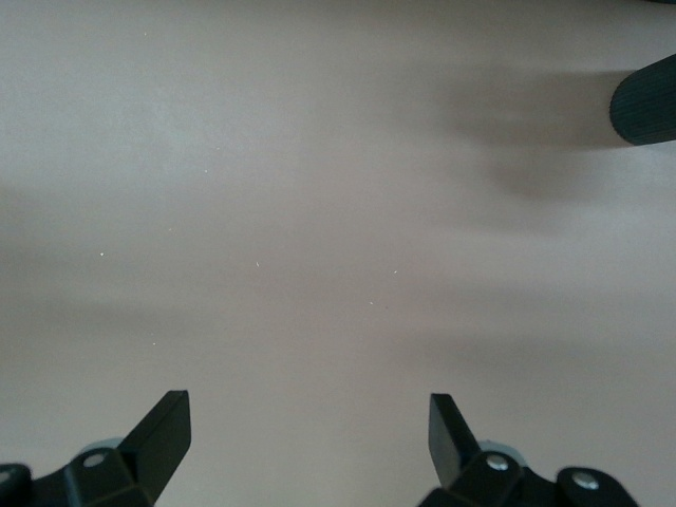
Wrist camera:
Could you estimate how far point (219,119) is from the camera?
Roughly 21.3 inches.
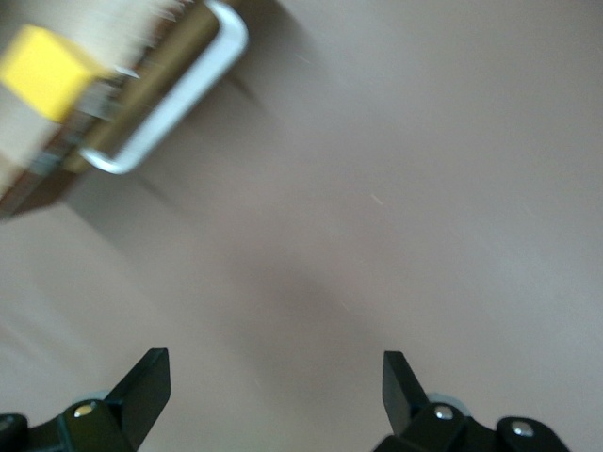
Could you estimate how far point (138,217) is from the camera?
Roughly 18.5 inches.
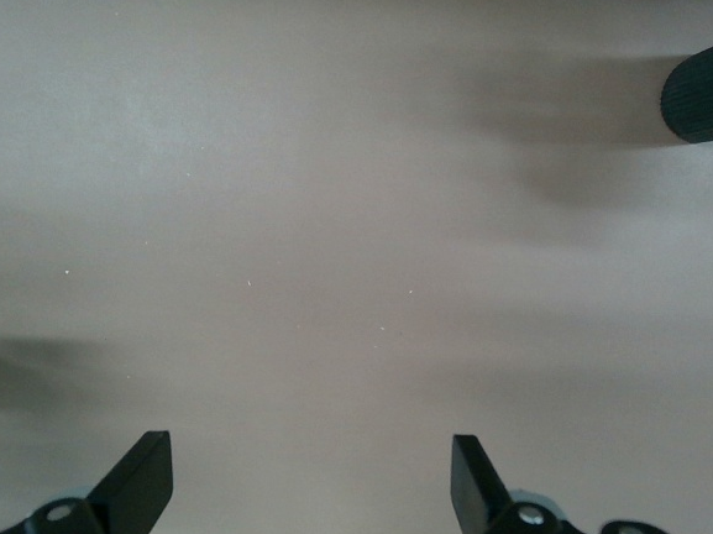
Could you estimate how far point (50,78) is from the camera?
Roughly 20.9 inches.
